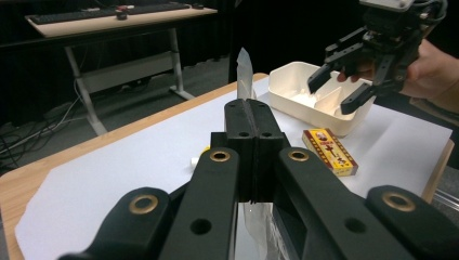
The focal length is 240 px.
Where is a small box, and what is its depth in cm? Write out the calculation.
Location: (323, 143)
Endpoints: (309, 130), (353, 173)
Size in pixels = sqrt((353 - 309)^2 + (173 - 130)^2) = 62 px
Actual size ≈ 12.4 cm
Depth = focal length * actual size / size in pixels = 240 * 12.4 / 62 = 48.0 cm
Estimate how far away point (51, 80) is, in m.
1.816
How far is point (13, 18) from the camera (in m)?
1.532
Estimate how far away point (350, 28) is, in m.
0.992
